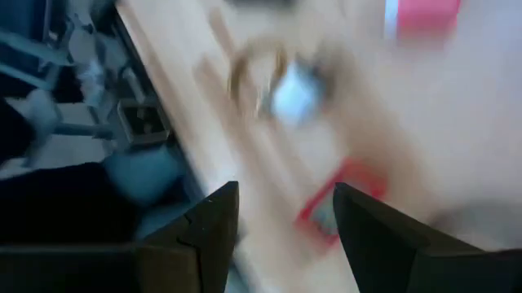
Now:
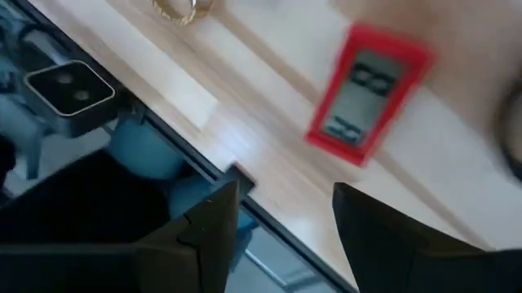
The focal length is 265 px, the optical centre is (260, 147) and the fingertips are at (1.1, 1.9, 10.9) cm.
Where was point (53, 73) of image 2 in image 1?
[136, 109]
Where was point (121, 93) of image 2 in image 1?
[171, 133]
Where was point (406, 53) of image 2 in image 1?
[372, 182]
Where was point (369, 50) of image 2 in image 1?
[352, 174]
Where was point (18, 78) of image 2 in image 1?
[114, 109]
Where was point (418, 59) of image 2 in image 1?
[379, 188]
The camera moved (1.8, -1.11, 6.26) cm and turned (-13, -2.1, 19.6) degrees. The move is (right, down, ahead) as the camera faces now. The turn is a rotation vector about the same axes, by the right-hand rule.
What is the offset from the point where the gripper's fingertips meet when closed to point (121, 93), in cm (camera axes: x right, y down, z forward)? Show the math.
Match in image 1: (171, 133)
Lens distortion: small
Corrected for the turn = (171, 133) rotated by (13, 2.1, -19.6) degrees = (170, 103)
Parallax in x = 170 - 121 = 49 px
Pixels from centre = 170 - 260 = -90 px
Depth = (focal length · move right - pixels from centre · move ahead) / parallax = (265 · 1.8 - (-90) · 6.26) / 49 = (477 - (-563.4)) / 49 = 1040.4 / 49 = 21.2 cm
Right of the camera = (x - centre x) · depth / focal length = (121 - 260) · 21.2 / 265 = -11.1 cm
Down from the camera = (y - centre y) · depth / focal length = (93 - 147) · 21.2 / 265 = -4.3 cm
Offset = (right, down, depth) - fingertips = (-11.1, -4.3, 21.2) - (1.1, 1.9, 10.9) = (-12.2, -6.2, 10.3) cm
Between the fingers? no
